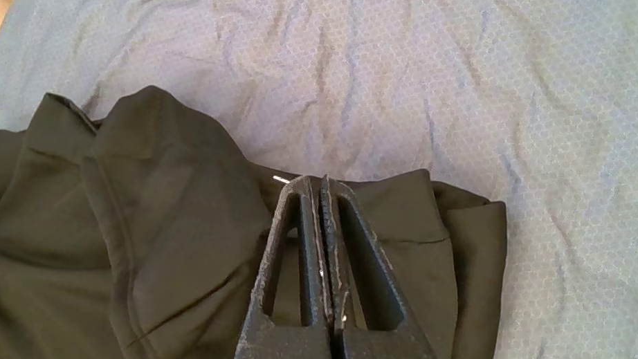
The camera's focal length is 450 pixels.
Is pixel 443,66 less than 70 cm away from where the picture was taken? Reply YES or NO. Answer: YES
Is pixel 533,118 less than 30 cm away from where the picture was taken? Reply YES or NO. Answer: NO
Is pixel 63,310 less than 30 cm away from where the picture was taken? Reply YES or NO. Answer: NO
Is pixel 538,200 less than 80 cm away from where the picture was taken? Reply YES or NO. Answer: YES
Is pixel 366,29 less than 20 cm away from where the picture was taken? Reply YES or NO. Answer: NO
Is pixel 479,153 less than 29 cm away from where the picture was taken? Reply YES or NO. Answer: NO
